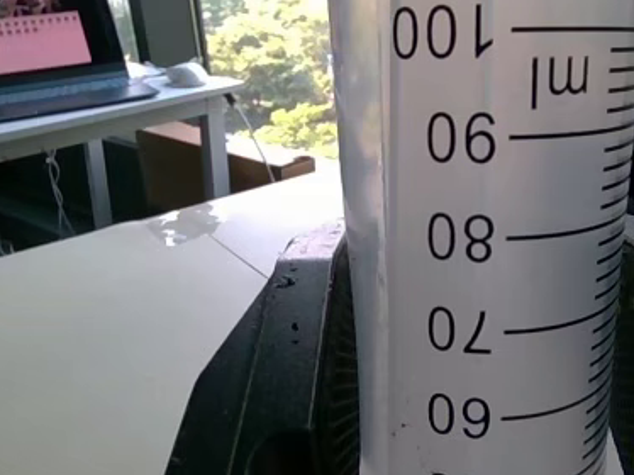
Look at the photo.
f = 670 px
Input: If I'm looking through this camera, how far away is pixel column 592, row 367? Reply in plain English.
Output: About 0.074m.
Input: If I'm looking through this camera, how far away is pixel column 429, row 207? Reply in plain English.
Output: About 0.066m.
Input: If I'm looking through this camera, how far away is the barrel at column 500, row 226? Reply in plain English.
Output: About 0.064m.
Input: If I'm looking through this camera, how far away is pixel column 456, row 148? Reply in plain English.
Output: About 0.063m.
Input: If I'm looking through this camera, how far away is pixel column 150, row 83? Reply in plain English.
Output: About 1.160m.
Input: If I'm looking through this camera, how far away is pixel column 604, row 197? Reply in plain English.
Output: About 0.067m.
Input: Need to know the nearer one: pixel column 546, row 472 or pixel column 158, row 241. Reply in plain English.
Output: That's pixel column 546, row 472.
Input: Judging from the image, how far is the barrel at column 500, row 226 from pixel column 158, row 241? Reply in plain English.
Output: Around 0.528m, point to point.
